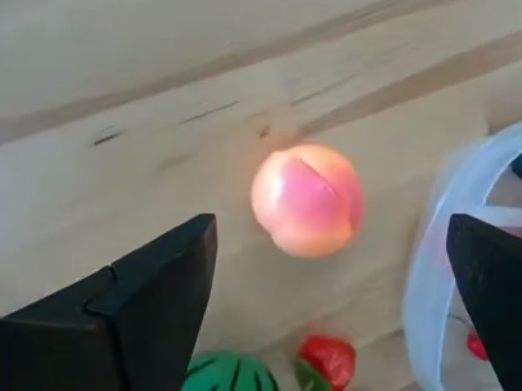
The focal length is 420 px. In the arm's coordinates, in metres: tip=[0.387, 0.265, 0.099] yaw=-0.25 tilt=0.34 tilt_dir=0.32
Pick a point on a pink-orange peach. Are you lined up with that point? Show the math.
Pink-orange peach: at (307, 197)
Going straight down, the gripper lands at: (279, 181)
Error right in the image ≈ 0.011 m
Error up in the image ≈ -0.006 m
Image right, in the arm's axes = (cos(yaw), sin(yaw)) = (cos(-0.25), sin(-0.25)) = (0.969, -0.247)
Image up, in the arm's axes = (-sin(yaw), cos(yaw)) = (0.247, 0.969)
Move = error right × image right + error up × image up = 0.011 × (0.969, -0.247) + (-0.006) × (0.247, 0.969) = (0.009, -0.009) m
Target = tip + move = (0.387, 0.265) + (0.009, -0.009) = (0.396, 0.256) m
Length of the move = √(0.009² + (-0.009)²) = 0.013 m
Lined up (within 0.02 m)? 0.013 < 0.02, so yes
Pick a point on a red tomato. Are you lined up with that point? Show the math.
Red tomato: at (328, 353)
Going straight down, the gripper lands at: (279, 181)
Error right in the image ≈ 0.030 m
Error up in the image ≈ -0.100 m
Image right, in the arm's axes = (cos(yaw), sin(yaw)) = (cos(-0.25), sin(-0.25)) = (0.969, -0.247)
Image up, in the arm's axes = (-sin(yaw), cos(yaw)) = (0.247, 0.969)
Move = error right × image right + error up × image up = 0.030 × (0.969, -0.247) + (-0.100) × (0.247, 0.969) = (0.004, -0.104) m
Target = tip + move = (0.387, 0.265) + (0.004, -0.104) = (0.391, 0.161) m
Length of the move = √(0.004² + (-0.104)²) = 0.104 m
Lined up (within 0.02 m)? 0.104 ≥ 0.02, so no
